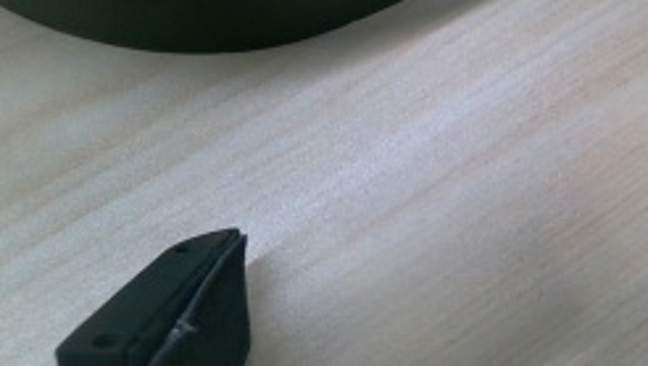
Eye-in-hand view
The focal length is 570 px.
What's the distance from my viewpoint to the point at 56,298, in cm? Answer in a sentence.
From the lens, the point at 56,298 is about 11.0 cm away.
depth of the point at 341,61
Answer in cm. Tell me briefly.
The point at 341,61 sits 12.2 cm from the camera.
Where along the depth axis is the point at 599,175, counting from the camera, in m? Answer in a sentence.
In camera coordinates, the point at 599,175 has a depth of 0.115 m.
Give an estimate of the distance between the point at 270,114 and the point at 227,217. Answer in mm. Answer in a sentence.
In the real scene, the point at 270,114 and the point at 227,217 are separated by 22 mm, point to point.
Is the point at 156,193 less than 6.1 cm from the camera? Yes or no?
no
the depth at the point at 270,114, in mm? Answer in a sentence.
The z-distance from the camera to the point at 270,114 is 119 mm.
